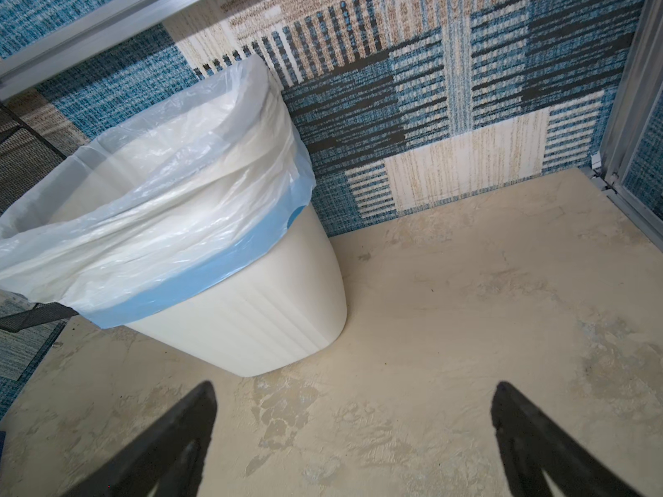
Q1. In 3D, how far are the fingertips from the white ribbed bin at pixel [242, 327]?
a) 0.24 m
b) 0.11 m
c) 1.05 m
d) 0.50 m
A1. a) 0.24 m

